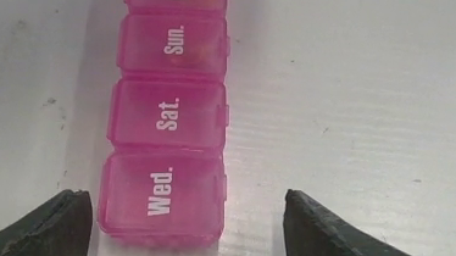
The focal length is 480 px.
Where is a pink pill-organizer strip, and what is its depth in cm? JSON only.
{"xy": [163, 183], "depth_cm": 15.1}
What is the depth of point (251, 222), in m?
0.169
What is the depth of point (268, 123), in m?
0.185
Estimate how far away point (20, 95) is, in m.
0.192
